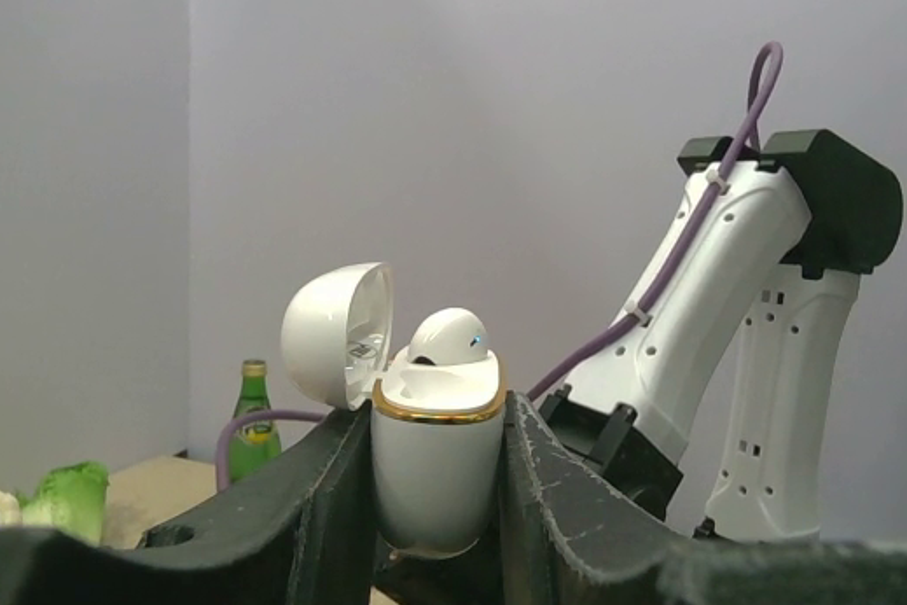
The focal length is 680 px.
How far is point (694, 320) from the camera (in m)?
0.379
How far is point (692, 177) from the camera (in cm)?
42.9
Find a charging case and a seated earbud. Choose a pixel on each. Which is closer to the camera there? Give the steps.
Charging case: at (437, 417), depth ≈ 11.2 cm
Seated earbud: at (450, 338), depth ≈ 13.7 cm
Comparison: 11.2 < 13.7
Closer: charging case
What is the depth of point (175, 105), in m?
0.942
